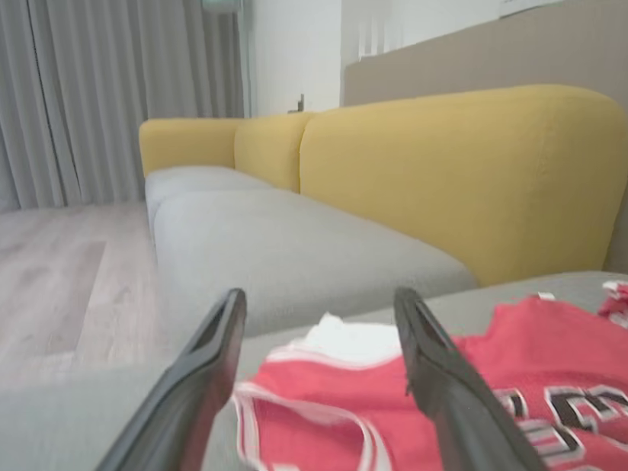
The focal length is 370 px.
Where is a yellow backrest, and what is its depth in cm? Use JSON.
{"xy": [486, 170], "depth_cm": 74.1}
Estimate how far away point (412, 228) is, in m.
0.968
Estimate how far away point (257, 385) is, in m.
0.287
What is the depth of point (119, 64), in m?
2.959
